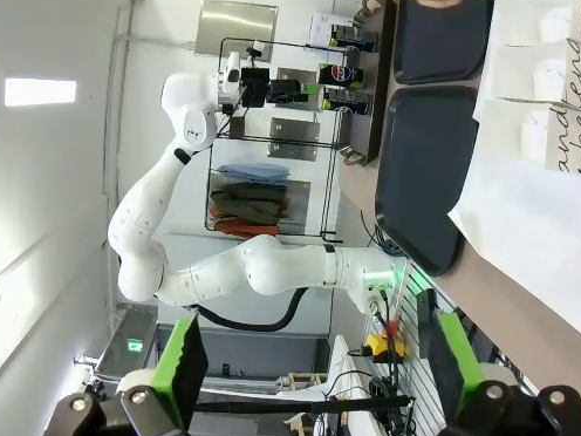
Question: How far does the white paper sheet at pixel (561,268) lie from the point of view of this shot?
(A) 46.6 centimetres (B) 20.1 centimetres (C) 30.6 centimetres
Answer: (C) 30.6 centimetres

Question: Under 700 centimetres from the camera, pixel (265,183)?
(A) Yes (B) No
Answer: (A) Yes

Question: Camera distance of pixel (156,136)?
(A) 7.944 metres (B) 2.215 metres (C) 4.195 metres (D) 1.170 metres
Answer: (C) 4.195 metres

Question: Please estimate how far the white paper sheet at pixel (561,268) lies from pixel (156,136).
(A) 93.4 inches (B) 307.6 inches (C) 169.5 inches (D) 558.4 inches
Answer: (C) 169.5 inches

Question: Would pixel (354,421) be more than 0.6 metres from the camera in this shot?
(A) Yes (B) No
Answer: (A) Yes

